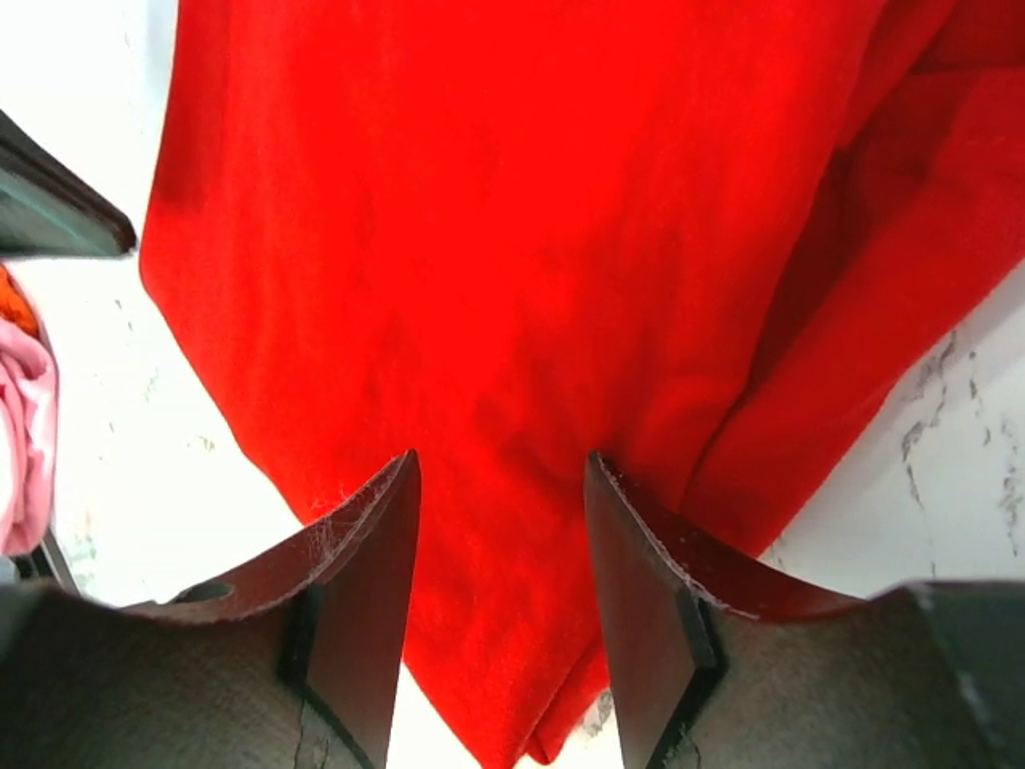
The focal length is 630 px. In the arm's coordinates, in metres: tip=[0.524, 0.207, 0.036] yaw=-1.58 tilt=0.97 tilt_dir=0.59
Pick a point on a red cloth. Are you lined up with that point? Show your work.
Red cloth: pixel (506, 239)
Spot straight below the gripper: (530, 464)
Error right in the image: about -0.005 m
Error up in the image: about 0.056 m
Image right, in the arm's axes = (cos(yaw), sin(yaw)) = (cos(-1.58), sin(-1.58)) = (-0.009, -1.000)
Image up, in the arm's axes = (-sin(yaw), cos(yaw)) = (1.000, -0.009)
Move = error right * image right + error up * image up = -0.005 * (-0.009, -1.000) + 0.056 * (1.000, -0.009) = (0.056, 0.004) m
Target = tip + move = (0.524, 0.207) + (0.056, 0.004) = (0.580, 0.211) m
Distance to move = sqrt(0.056^2 + 0.004^2) = 0.056 m
Lined up (within 0.02 m)? 0.056 >= 0.02, so no
